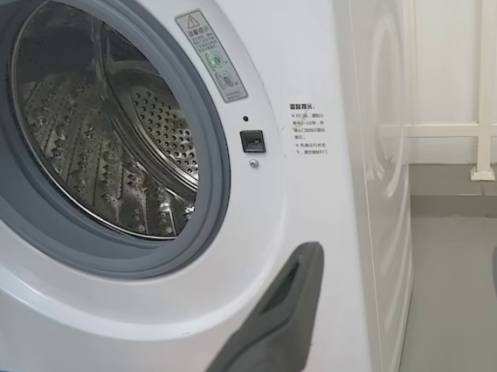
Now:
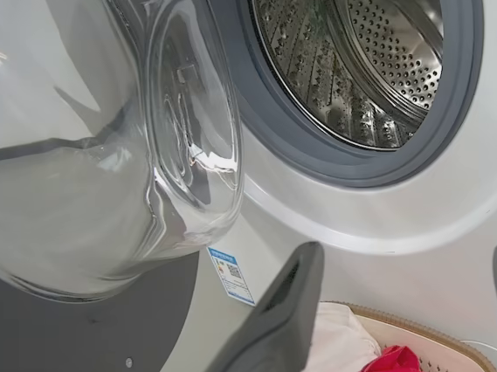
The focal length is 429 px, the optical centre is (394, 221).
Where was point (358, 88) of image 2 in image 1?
[153, 178]
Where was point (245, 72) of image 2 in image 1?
[11, 181]
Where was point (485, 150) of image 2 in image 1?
[249, 231]
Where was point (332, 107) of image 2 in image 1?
[124, 200]
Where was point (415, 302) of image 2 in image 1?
out of view
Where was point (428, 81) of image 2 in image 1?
hidden
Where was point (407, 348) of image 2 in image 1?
out of view
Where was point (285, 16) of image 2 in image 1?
[61, 117]
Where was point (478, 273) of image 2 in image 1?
hidden
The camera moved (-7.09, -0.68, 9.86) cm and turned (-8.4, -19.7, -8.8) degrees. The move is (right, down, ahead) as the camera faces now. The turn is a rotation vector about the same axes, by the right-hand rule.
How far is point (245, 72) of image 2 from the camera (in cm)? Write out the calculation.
In image 1: (11, 181)
Lens distortion: too large to triangulate
Depth ≈ 53.9 cm
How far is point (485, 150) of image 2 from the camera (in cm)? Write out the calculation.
In image 1: (249, 231)
Lens distortion: small
With the camera's turn undone = (249, 231) rotated by (8.4, 19.7, 8.8) degrees = (406, 158)
Shift in x = 406 - 485 = -79 px
Pixels from centre = 406 - 394 = 12 px
Depth = (focal length · move right - pixels from centre · move ahead) / shift = (429 · (-7.09) - 12 · 9.86) / (-79) = (-3041.61 - 118.32) / (-79) = -3159.93 / (-79) = 40.0 cm
